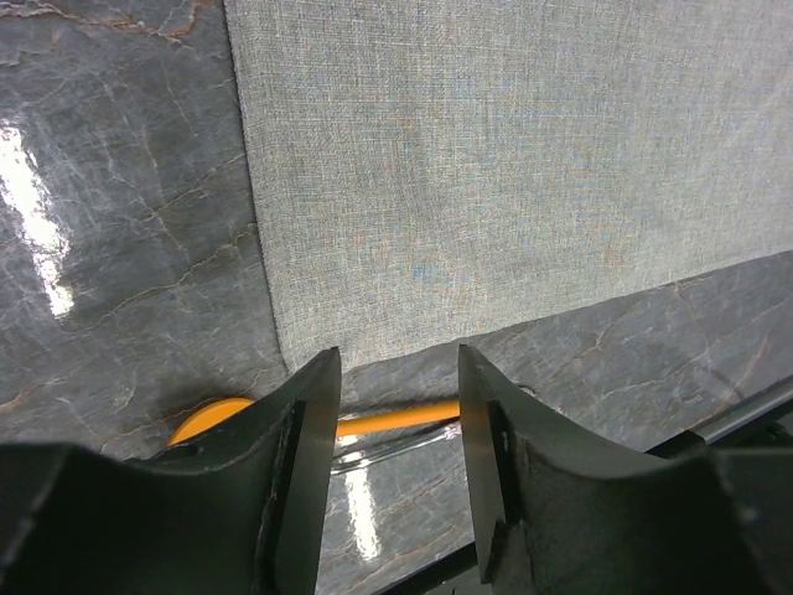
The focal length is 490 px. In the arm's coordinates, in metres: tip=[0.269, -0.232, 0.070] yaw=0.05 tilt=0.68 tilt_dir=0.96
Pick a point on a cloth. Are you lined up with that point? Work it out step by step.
Cloth: at (472, 167)
Spot straight below the gripper: (332, 298)
Error right in the picture ~ 0.066 m
Error up in the picture ~ 0.050 m
Picture right, in the arm's axes = (cos(yaw), sin(yaw)) = (cos(0.05), sin(0.05)) = (0.999, 0.050)
Picture up, in the arm's axes = (-sin(yaw), cos(yaw)) = (-0.050, 0.999)
Move = error right * picture right + error up * picture up = 0.066 * (0.999, 0.050) + 0.050 * (-0.050, 0.999) = (0.063, 0.053) m
Target = tip + move = (0.269, -0.232) + (0.063, 0.053) = (0.332, -0.179) m
Length of the move = sqrt(0.063**2 + 0.053**2) = 0.082 m
Lined up (within 0.02 m)? 0.082 >= 0.02, so no
